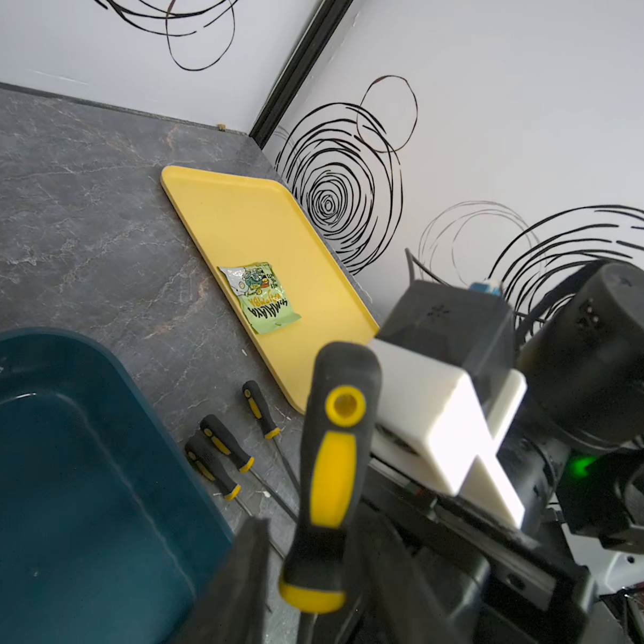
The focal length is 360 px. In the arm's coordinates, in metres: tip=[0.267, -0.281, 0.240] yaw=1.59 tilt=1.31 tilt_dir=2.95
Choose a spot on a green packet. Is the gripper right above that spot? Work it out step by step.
Green packet: pixel (263, 295)
Going straight down, the gripper lands at: (313, 529)
Error right in the image ~ 0.085 m, after correcting for the viewing angle (in raw pixels, the point is left of the landing spot)
Error up in the image ~ 0.340 m
Image right, in the arm's axes = (cos(yaw), sin(yaw)) = (cos(1.59), sin(1.59)) = (-0.019, 1.000)
Image up, in the arm's axes = (-sin(yaw), cos(yaw)) = (-1.000, -0.019)
Move = error right * image right + error up * image up = 0.085 * (-0.019, 1.000) + 0.340 * (-1.000, -0.019) = (-0.342, 0.079) m
Target = tip + move = (0.267, -0.281) + (-0.342, 0.079) = (-0.075, -0.202) m
Length of the move = sqrt((-0.342)**2 + 0.079**2) = 0.351 m
Lined up (within 0.02 m)? 0.351 >= 0.02, so no
